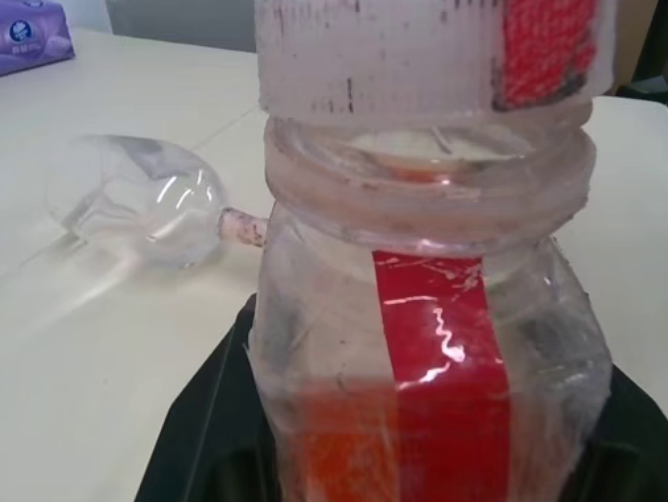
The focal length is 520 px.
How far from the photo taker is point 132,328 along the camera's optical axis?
10.04 inches

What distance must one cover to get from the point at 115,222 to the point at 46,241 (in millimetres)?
74

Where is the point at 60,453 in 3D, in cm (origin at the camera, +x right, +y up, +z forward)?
(-10.4, -7.7, 19.9)

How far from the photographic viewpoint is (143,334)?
0.252m

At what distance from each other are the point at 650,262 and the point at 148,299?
29.1 centimetres

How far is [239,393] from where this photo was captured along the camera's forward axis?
0.214 ft

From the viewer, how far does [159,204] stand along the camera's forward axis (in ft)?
0.880

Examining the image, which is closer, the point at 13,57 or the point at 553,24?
the point at 553,24

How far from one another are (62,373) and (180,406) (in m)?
0.196

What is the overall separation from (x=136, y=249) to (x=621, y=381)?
0.850 ft

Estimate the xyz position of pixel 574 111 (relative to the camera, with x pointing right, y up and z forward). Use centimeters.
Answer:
(3.0, 1.7, 6.4)

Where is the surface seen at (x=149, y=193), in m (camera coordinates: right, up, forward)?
(-0.094, 0.029, 0.268)

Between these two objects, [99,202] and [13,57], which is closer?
[99,202]

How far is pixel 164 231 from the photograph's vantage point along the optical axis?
27.0 cm

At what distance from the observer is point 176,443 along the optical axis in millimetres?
61

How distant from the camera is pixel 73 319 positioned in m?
0.260

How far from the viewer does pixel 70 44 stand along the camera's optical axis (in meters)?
0.624

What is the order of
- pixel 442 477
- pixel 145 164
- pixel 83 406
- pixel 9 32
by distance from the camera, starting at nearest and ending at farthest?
pixel 442 477
pixel 83 406
pixel 145 164
pixel 9 32

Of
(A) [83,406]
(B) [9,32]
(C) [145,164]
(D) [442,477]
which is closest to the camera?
(D) [442,477]

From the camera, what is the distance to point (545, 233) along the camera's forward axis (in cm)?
6.3

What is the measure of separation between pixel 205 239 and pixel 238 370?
0.221m

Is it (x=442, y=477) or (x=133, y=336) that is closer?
(x=442, y=477)

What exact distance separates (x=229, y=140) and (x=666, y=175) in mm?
356
